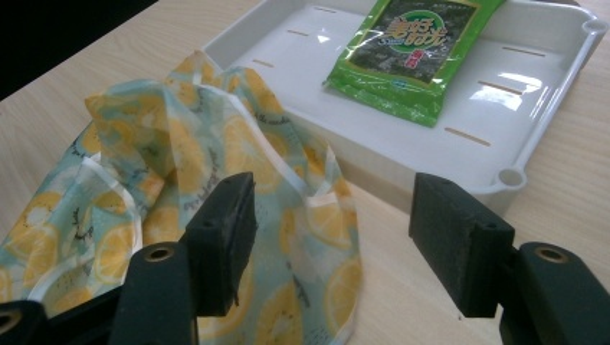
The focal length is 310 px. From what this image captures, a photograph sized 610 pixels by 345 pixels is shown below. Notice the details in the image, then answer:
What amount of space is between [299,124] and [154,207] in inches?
5.53

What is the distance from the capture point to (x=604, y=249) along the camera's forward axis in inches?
7.26

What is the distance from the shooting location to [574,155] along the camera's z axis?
221mm

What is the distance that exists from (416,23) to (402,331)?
257mm

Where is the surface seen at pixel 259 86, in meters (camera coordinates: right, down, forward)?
(-0.034, -0.065, 0.238)

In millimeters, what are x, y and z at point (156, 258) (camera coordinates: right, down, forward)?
(-31, 18, 66)

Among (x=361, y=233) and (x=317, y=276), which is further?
(x=361, y=233)

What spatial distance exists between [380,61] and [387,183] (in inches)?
4.76

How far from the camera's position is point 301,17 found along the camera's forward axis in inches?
15.58

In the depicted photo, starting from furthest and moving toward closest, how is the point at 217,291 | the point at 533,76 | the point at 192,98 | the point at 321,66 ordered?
the point at 321,66
the point at 533,76
the point at 192,98
the point at 217,291

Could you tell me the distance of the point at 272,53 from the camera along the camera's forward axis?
0.365 m

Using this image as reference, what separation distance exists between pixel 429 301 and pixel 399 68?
7.52 inches

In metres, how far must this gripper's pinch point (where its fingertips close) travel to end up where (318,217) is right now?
0.086

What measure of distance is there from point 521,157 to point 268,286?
166 millimetres

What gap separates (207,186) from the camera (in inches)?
7.45

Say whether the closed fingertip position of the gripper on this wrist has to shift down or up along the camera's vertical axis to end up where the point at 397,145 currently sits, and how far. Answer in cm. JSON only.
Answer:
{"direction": "up", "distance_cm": 2.8}

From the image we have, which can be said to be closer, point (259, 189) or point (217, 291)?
point (217, 291)

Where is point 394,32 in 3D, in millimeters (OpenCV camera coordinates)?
(85, -131, 292)

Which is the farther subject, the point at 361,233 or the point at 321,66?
the point at 321,66

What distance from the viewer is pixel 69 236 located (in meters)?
0.234

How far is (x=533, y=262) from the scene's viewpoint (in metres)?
0.062

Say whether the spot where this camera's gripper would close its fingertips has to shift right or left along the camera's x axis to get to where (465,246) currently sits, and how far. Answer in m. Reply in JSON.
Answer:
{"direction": "right", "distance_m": 0.029}

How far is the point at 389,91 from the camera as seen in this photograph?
10.72 inches

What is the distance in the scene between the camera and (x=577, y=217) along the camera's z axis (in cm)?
19.7

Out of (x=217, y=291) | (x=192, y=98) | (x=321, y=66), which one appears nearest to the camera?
(x=217, y=291)

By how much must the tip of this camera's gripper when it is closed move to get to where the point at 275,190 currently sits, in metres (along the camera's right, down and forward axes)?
(-0.025, 0.003, 0.060)

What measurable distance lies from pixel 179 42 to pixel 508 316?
47.9 centimetres
